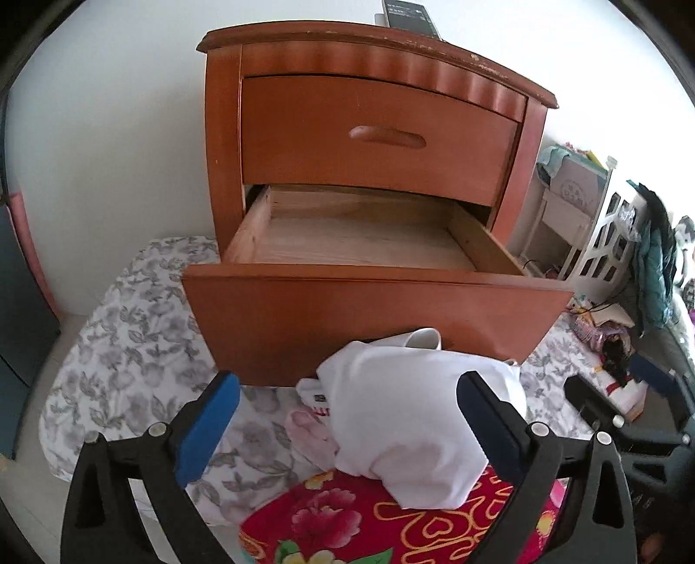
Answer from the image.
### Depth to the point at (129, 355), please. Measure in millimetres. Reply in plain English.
About 383mm.

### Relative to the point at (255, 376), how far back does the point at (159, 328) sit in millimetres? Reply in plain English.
Around 190mm, I think.

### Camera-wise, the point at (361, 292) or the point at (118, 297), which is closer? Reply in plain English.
The point at (361, 292).

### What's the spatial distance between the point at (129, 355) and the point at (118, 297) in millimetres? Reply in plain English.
My estimate is 215mm.

